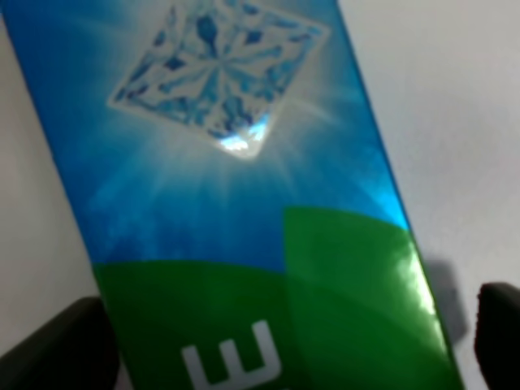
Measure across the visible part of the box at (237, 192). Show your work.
Physical size ≈ 5.3 cm
Endpoints: (84, 243), (383, 144)
Size in pixels = √((383 - 84)² + (243 - 144)²) = 315 px
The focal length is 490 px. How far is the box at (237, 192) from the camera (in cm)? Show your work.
Depth = focal length · physical size / size in pixels = 490 · 5.3 / 315 = 8.2 cm
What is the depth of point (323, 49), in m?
0.09
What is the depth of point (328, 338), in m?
0.08
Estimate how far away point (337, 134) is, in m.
0.09
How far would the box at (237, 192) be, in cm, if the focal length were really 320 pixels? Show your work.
Depth = focal length · physical size / size in pixels = 320 · 5.3 / 315 = 5.4 cm
